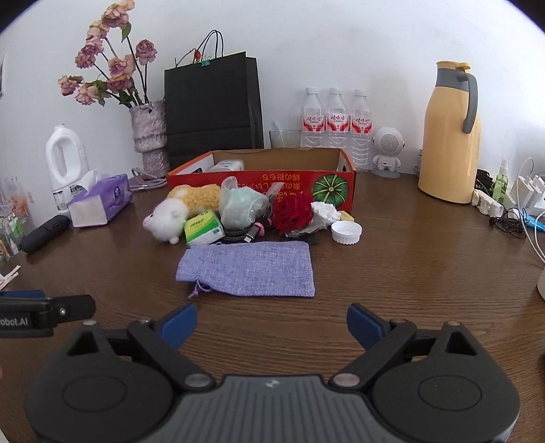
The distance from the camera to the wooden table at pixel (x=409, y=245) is 31.2 cm.
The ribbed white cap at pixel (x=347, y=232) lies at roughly 31.5 cm from the camera.
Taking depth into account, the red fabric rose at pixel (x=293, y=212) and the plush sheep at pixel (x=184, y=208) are 16.4 cm apart.
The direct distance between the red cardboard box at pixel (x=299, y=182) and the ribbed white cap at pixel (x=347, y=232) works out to 12.0 cm.
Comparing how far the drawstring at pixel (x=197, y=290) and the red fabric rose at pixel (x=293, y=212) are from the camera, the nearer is the drawstring.
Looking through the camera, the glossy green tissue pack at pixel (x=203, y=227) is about 32.5 cm away.
